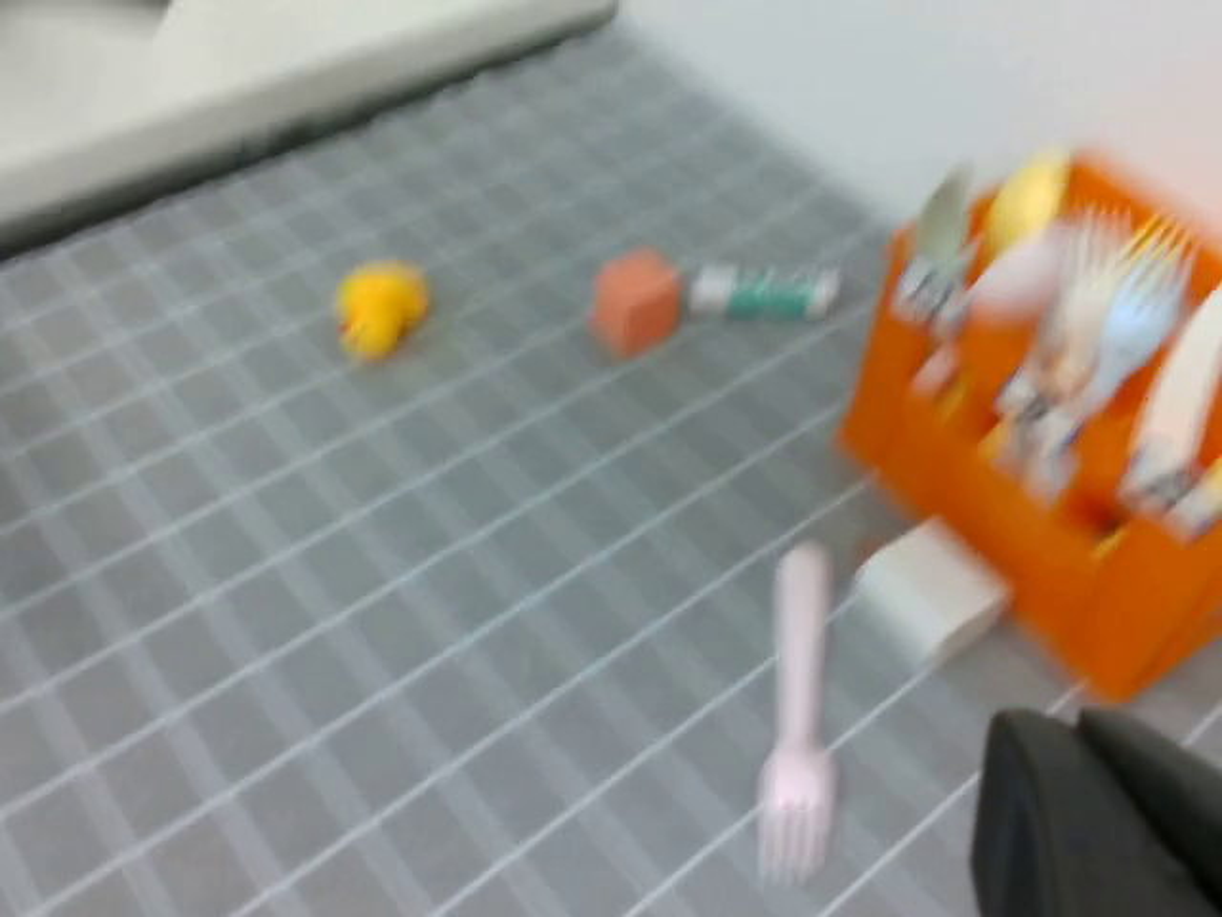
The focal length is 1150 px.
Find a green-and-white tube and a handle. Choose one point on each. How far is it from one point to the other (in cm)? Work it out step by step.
Green-and-white tube: pixel (722, 291), depth ≈ 69.1 cm
Handle: pixel (804, 574), depth ≈ 56.8 cm
Offset in the image plane ≈ 16.2 cm
Depth offset = 69.1 − 56.8 = 12.3 cm
Straight-line distance = √(offset in the image plane² + depth offset²) = √(16.2² + 12.3²) = 20.3 cm
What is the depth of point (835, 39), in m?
0.745
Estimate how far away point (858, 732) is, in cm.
52.1
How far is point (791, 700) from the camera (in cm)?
52.5
